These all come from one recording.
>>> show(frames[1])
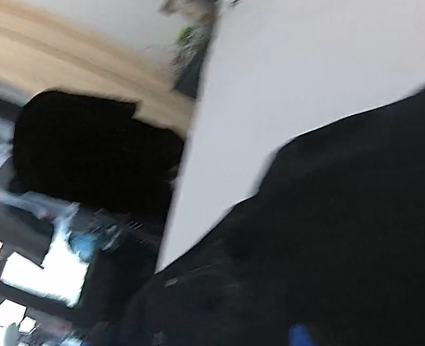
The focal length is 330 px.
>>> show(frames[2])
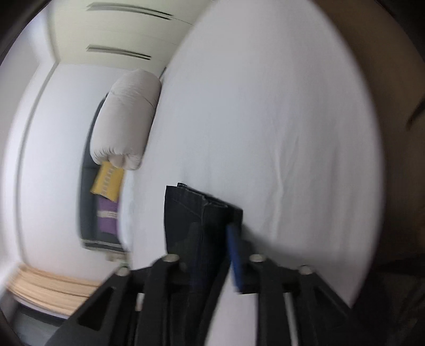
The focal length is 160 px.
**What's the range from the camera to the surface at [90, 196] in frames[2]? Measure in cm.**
156.7 cm.

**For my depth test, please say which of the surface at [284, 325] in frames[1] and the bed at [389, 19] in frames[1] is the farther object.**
The bed at [389, 19] in frames[1].

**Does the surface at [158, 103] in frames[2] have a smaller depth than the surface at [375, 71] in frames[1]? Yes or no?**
No.

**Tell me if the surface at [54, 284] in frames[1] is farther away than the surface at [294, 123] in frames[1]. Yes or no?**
Yes.

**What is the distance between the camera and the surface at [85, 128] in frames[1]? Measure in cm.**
143.7 cm.

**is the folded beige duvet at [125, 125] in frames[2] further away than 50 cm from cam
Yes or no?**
Yes.

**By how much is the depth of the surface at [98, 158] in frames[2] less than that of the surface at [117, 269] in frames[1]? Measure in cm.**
72.6 cm.

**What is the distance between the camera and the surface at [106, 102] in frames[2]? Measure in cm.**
76.7 cm.

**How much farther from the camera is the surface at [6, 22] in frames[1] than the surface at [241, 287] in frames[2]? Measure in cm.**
158.3 cm.

